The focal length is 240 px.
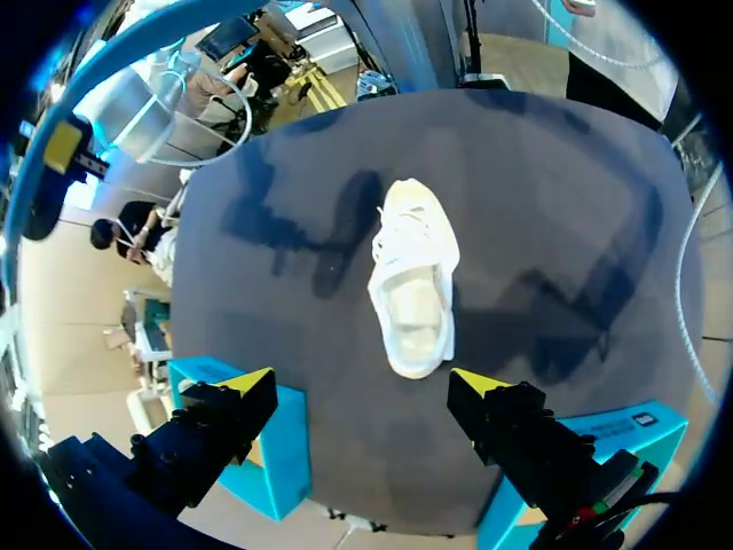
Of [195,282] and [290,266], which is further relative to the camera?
[195,282]

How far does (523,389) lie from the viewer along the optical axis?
0.209 ft

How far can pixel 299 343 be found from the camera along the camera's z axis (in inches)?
17.82

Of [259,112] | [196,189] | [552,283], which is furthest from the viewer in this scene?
[259,112]

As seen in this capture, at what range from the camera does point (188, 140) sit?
4.698 ft

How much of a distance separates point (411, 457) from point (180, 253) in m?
0.918

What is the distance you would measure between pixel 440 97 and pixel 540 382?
1.850 feet

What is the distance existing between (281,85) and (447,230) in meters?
2.506

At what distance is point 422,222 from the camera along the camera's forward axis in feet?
1.004

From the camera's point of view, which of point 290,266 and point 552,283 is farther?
point 290,266

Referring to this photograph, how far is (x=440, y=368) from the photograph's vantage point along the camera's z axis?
1.154ft

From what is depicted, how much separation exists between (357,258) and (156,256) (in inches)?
61.88

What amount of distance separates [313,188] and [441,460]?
58.2 cm

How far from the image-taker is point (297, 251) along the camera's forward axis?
1.545ft

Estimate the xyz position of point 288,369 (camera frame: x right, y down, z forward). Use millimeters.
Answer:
(-156, 182, 459)

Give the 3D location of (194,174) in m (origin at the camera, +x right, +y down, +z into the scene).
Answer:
(-0.668, -0.418, 0.714)

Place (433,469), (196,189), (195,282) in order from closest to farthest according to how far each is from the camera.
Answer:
(433,469), (195,282), (196,189)

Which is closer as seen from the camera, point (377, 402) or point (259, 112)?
point (377, 402)

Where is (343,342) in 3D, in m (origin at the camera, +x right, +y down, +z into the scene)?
(-0.037, 0.108, 0.418)

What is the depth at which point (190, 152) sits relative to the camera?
1500 millimetres

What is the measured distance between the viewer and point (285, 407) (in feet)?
1.249

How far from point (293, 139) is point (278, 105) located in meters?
1.803

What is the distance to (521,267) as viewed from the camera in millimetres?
316
